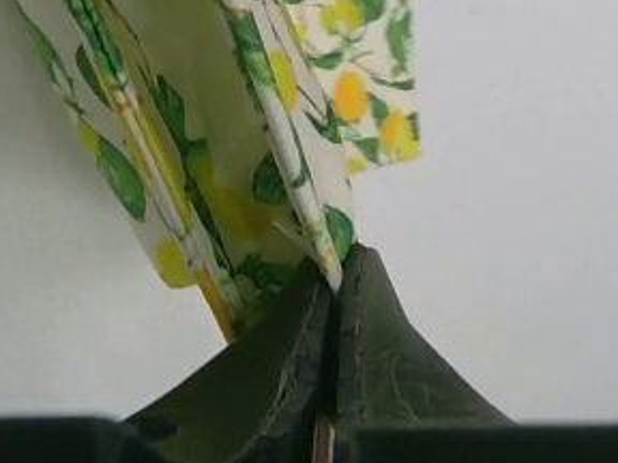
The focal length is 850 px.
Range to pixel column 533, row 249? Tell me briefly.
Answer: Along the camera's viewing axis, pixel column 533, row 249 is 51.4 centimeters out.
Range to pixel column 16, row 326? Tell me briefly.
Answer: Along the camera's viewing axis, pixel column 16, row 326 is 31.0 centimeters out.
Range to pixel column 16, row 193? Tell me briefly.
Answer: Along the camera's viewing axis, pixel column 16, row 193 is 29.9 centimeters out.
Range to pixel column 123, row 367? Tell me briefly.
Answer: Along the camera's viewing axis, pixel column 123, row 367 is 34.2 centimeters out.
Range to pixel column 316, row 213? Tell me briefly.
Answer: Along the camera's viewing axis, pixel column 316, row 213 is 13.3 centimeters out.
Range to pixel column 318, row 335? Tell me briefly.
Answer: Along the camera's viewing axis, pixel column 318, row 335 is 10.6 centimeters out.
